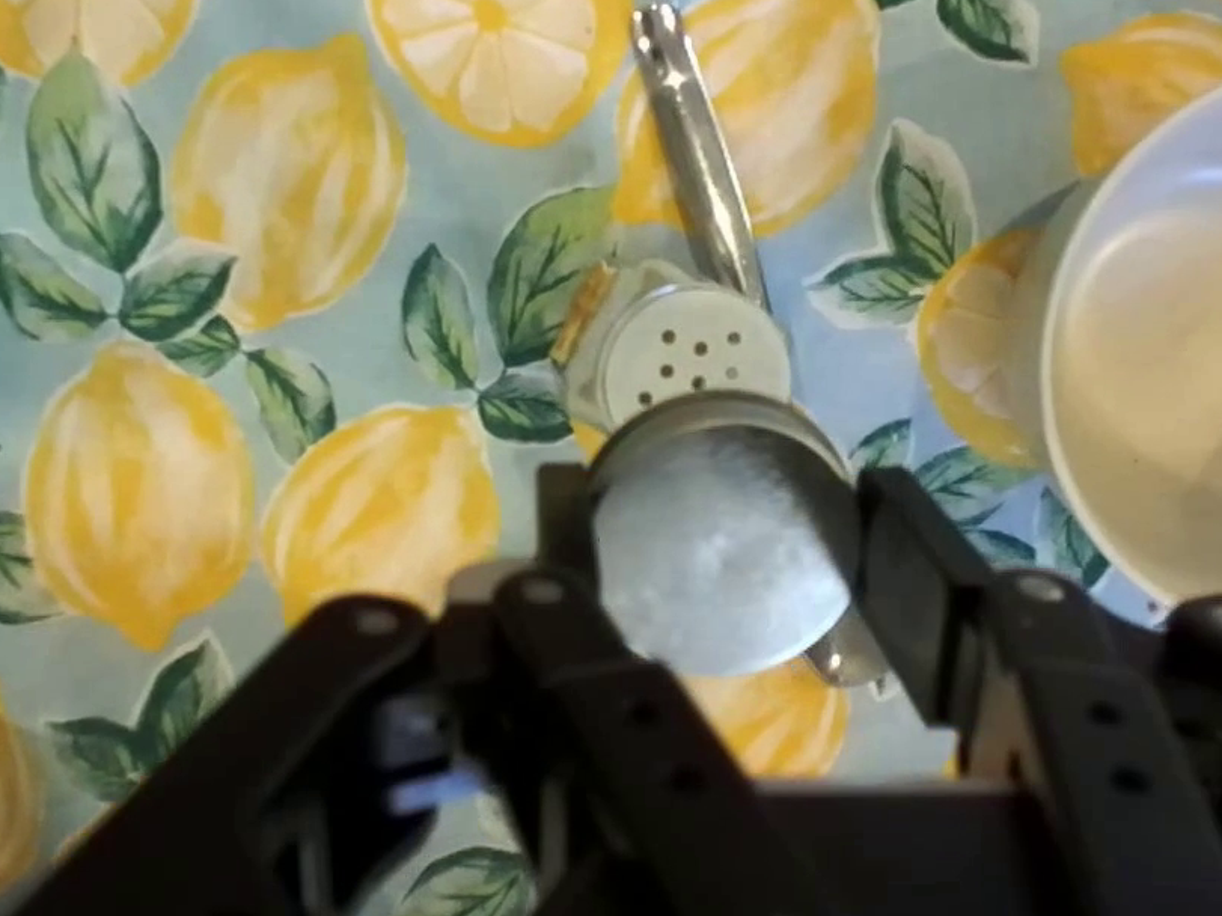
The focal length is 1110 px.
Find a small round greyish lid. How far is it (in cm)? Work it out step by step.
Pixel: (716, 473)
Opposite edges: (720, 393), (728, 673)
Apparent size = √((728 - 720)² + (673 - 393)²) = 280 px
True size ≈ 4.4 cm
Depth = focal length · true size / apparent size = 1110 · 4.4 / 280 = 17.4 cm
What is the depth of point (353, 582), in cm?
33.6
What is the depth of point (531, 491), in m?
0.334
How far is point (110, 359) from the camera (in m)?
0.326
